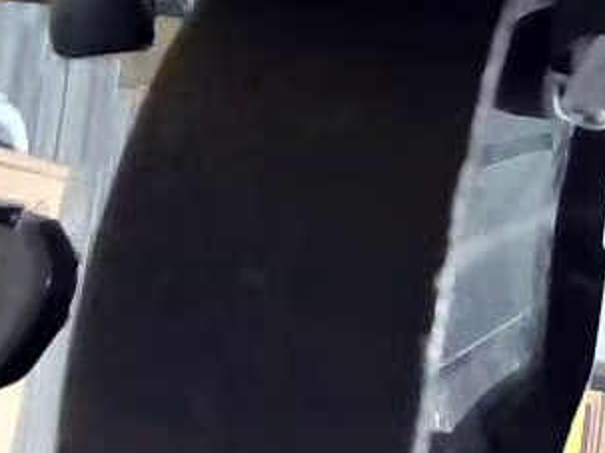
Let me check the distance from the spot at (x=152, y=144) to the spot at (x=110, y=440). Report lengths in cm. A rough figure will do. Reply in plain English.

From the spot at (x=152, y=144) to the spot at (x=110, y=440) it is 4 centimetres.

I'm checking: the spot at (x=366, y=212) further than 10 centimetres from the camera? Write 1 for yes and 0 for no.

0

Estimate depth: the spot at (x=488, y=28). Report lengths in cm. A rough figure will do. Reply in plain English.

The camera is separated from the spot at (x=488, y=28) by 7 centimetres.

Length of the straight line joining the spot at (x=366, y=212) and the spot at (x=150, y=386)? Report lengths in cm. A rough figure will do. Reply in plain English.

The Euclidean distance from the spot at (x=366, y=212) to the spot at (x=150, y=386) measures 3 centimetres.

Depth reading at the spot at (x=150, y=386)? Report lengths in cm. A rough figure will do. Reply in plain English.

Judging by eye, the spot at (x=150, y=386) is 8 centimetres from the camera.

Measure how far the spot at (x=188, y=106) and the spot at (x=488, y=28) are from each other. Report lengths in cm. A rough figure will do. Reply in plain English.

Straight-line distance, the spot at (x=188, y=106) to the spot at (x=488, y=28): 4 centimetres.

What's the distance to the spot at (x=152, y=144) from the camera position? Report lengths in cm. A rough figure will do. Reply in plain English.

The picture puts the spot at (x=152, y=144) at a depth of 8 centimetres.

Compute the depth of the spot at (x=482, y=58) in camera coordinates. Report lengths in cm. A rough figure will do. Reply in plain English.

The estimated depth of the spot at (x=482, y=58) from the camera is 7 centimetres.

